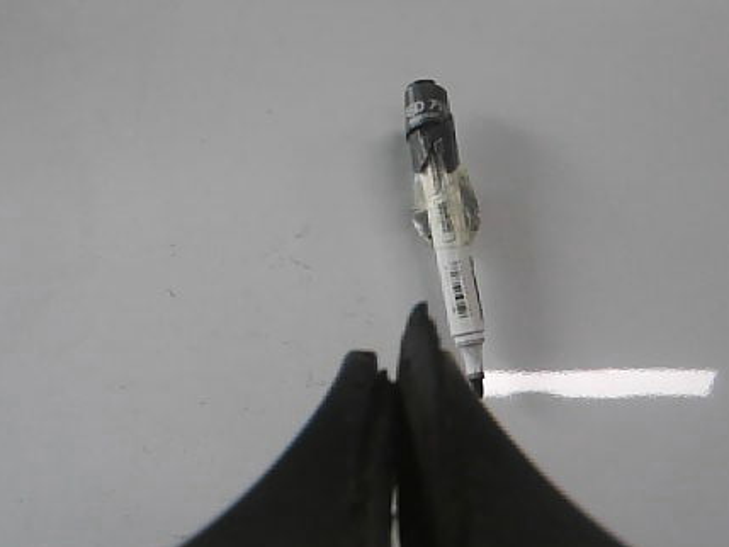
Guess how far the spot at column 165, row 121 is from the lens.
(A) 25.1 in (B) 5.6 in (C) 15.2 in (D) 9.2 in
(C) 15.2 in
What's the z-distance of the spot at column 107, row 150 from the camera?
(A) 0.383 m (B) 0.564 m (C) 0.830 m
(A) 0.383 m
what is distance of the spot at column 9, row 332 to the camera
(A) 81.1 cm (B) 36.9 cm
(B) 36.9 cm
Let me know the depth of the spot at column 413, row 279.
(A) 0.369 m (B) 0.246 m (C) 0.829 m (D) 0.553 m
(A) 0.369 m
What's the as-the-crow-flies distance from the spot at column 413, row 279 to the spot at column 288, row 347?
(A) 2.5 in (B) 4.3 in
(A) 2.5 in
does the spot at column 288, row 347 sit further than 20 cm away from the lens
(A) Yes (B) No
(A) Yes
